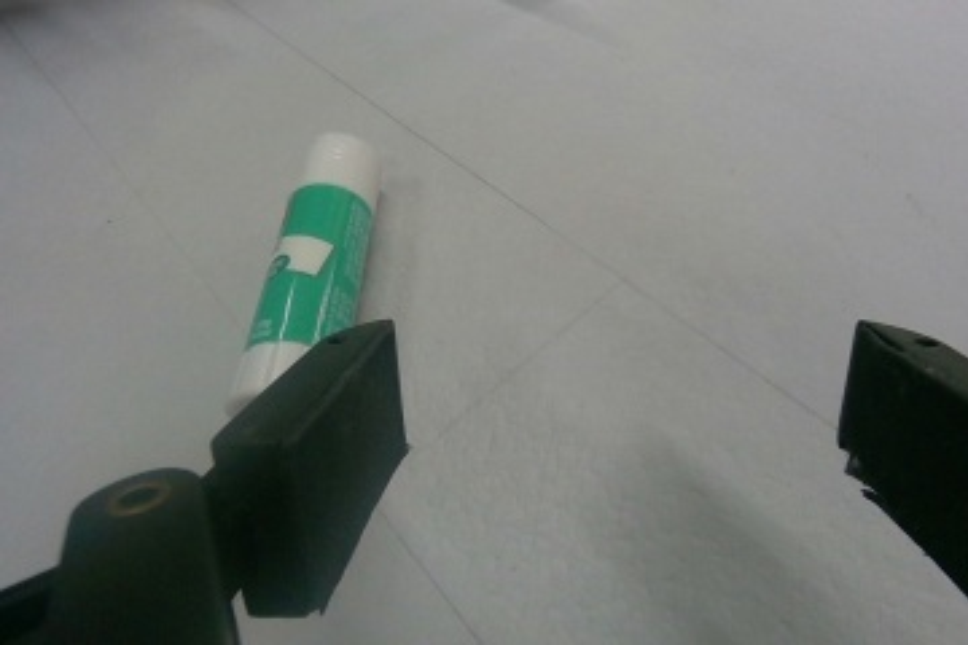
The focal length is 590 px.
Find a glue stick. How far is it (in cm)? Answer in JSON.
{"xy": [310, 291], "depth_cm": 15.2}
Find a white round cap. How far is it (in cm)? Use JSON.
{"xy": [342, 165], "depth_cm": 18.2}
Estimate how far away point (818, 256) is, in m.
0.178
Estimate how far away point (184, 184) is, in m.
0.221
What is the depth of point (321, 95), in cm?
25.0
